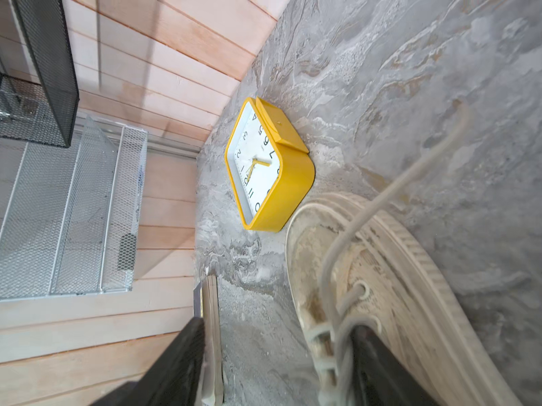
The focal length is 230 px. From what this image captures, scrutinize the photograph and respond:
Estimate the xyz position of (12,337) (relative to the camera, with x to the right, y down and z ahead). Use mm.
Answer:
(-454, 221, 412)

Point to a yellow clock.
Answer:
(274, 165)

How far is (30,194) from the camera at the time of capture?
0.408 meters

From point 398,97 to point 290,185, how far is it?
111 millimetres

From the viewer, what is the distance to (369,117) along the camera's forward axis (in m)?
0.186

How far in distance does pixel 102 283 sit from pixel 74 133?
284mm

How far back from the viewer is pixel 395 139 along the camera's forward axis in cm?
16.4

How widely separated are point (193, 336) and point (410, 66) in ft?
0.666

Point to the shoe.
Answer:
[404,282]

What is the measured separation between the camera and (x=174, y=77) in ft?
1.568

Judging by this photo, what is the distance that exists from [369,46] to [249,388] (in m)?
0.385

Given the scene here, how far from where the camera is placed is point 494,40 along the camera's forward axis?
0.399 ft

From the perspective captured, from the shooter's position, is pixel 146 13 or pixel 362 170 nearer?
pixel 362 170

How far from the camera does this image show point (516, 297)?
107 mm

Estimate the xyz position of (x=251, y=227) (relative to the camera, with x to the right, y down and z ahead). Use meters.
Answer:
(-0.021, 0.025, 0.254)

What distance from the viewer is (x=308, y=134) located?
9.81 inches

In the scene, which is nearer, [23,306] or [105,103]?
[23,306]

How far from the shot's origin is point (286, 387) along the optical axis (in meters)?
0.240

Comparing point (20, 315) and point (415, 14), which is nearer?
point (415, 14)
